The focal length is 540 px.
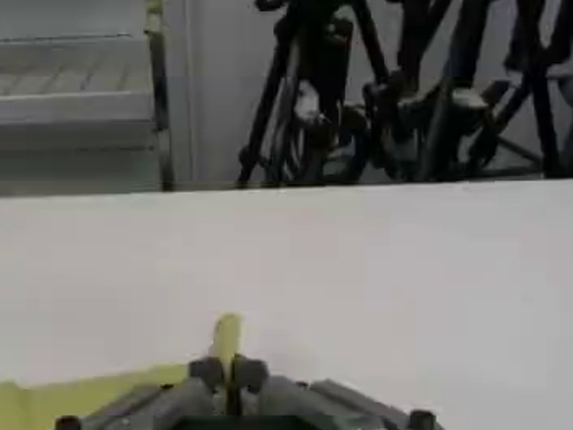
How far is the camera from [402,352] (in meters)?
0.24

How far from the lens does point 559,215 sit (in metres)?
0.35

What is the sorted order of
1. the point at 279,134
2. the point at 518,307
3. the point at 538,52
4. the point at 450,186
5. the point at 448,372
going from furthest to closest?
1. the point at 538,52
2. the point at 279,134
3. the point at 450,186
4. the point at 518,307
5. the point at 448,372

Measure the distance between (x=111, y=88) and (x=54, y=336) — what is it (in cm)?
62.7

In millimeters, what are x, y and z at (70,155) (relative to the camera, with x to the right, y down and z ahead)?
(-475, -132, 1149)

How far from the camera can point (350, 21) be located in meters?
0.79

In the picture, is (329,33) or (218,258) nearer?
(218,258)

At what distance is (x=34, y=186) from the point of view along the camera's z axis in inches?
46.29

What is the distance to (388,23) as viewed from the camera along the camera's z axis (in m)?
1.17

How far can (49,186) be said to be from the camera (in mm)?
1181

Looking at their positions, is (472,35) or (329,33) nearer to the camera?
(329,33)

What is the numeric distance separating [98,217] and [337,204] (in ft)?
0.50

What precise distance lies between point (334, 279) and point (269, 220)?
0.07m

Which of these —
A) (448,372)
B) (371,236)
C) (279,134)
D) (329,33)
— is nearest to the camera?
(448,372)

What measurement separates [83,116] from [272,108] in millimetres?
461

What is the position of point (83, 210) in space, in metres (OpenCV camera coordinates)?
(-0.129, -0.003, 0.332)

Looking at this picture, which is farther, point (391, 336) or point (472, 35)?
point (472, 35)

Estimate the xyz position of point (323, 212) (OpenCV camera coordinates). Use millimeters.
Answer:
(22, -1, 343)

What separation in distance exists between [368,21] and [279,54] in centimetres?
17.5

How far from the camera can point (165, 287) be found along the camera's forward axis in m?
0.27

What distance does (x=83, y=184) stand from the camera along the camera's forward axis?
3.892 ft

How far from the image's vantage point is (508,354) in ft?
0.78

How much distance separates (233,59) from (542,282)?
1070 millimetres
